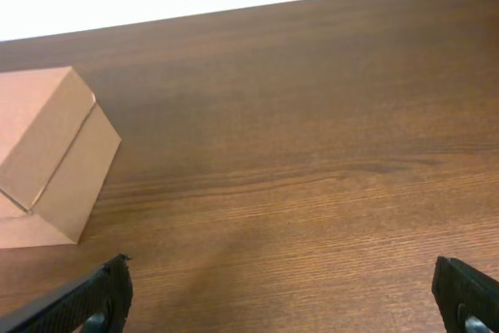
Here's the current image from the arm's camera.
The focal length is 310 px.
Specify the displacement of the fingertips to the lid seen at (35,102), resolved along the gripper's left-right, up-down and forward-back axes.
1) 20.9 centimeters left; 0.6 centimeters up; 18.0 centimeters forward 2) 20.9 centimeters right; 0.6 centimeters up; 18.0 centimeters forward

1)

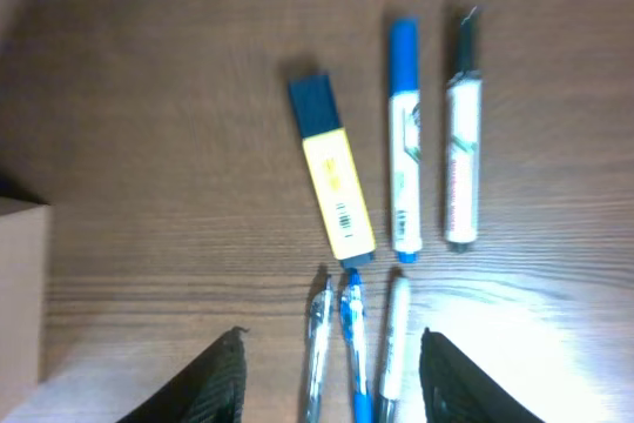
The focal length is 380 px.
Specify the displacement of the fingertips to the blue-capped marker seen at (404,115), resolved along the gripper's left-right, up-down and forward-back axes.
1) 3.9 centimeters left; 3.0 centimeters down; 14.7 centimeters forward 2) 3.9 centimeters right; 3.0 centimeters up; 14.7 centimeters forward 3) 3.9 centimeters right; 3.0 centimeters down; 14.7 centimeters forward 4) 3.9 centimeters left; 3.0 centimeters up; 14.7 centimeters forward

2)

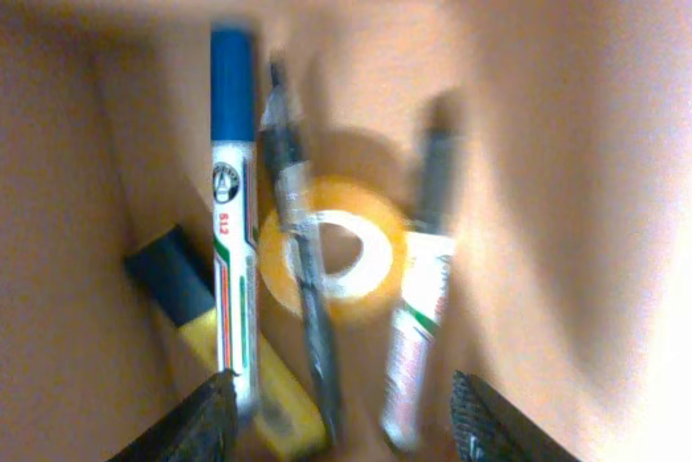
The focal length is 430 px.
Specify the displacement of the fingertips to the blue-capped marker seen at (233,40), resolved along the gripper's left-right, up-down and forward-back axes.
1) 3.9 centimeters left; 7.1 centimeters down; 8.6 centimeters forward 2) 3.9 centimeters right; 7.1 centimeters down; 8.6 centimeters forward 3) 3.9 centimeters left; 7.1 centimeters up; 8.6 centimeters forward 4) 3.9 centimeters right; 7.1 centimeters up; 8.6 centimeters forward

3)

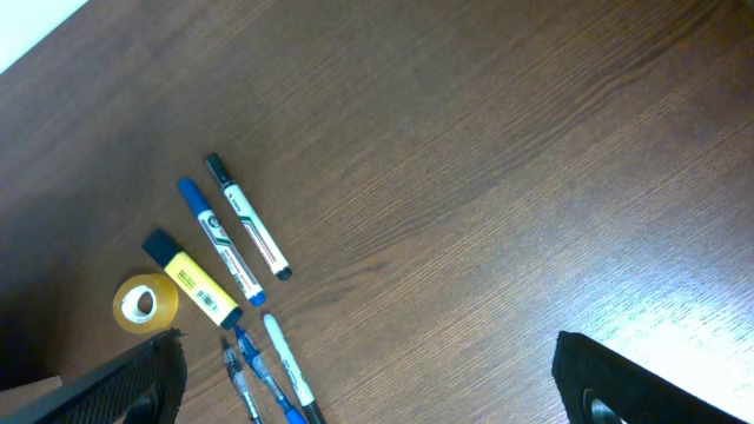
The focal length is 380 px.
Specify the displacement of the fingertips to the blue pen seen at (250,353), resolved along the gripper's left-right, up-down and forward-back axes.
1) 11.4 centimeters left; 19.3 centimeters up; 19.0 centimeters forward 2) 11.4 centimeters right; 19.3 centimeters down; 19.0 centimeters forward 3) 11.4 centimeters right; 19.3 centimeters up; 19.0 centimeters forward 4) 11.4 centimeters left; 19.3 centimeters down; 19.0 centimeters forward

4)

